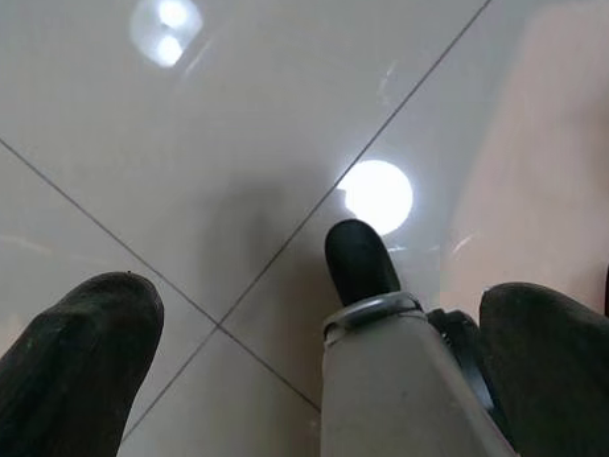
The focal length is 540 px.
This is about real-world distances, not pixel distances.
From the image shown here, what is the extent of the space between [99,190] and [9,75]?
179 mm

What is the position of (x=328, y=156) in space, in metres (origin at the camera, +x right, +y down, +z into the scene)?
(0.027, -0.083, 0.635)

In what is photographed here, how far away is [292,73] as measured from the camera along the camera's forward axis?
0.631m

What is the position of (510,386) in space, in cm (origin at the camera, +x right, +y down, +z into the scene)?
(3.6, 2.8, 9.4)

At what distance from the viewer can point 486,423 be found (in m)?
0.162

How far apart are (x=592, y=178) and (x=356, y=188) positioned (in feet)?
0.862

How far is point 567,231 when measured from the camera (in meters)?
0.624

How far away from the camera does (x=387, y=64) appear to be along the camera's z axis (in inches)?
24.66

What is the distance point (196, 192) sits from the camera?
643 mm

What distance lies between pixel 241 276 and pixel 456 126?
30.6 cm

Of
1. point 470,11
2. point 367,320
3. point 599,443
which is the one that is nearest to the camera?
point 599,443

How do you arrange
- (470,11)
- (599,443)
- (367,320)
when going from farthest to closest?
(470,11) > (367,320) > (599,443)

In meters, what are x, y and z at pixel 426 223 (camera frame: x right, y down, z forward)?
(0.141, -0.004, 0.634)

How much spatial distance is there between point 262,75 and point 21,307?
425 mm

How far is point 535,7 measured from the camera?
614 mm

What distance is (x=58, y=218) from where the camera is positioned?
25.90 inches

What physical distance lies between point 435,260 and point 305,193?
171mm

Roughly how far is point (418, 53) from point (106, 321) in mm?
608

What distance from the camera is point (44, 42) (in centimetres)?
63.8

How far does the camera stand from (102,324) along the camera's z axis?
0.074 metres

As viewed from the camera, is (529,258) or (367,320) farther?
(529,258)

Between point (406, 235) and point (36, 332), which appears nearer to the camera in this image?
point (36, 332)

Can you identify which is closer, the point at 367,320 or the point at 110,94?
the point at 367,320
